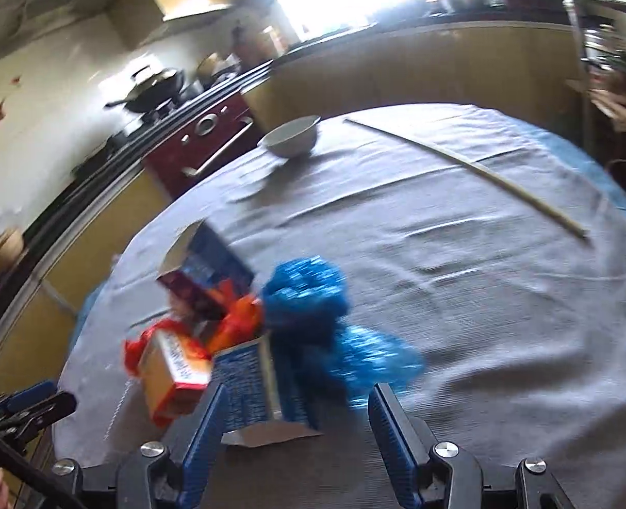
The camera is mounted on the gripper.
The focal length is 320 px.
Could you estimate how far the blue printed box @ (260, 390) is from the camera? (in centimeters) -> 18.9
From the camera, how far is the point at (58, 208)? (in centimeters) -> 91.8
Is the point at (179, 44) more distant from the camera than 100 centimeters? -> Yes.
Assess if the point at (248, 392) is at a larger distance from the camera than the point at (62, 259). -> No.
Say the depth of the blue bag @ (316, 312). (in centimeters) -> 21.1
Identify the one closer to the camera: the point at (44, 304) or the point at (526, 323). -> point at (526, 323)
Need depth of the point at (132, 180) from the camera. (in centimeters) -> 72.3
In three-dimensional space, how far apart are the blue printed box @ (260, 390) and the blue bag @ (316, 312)? (in centimeters) -> 6.4
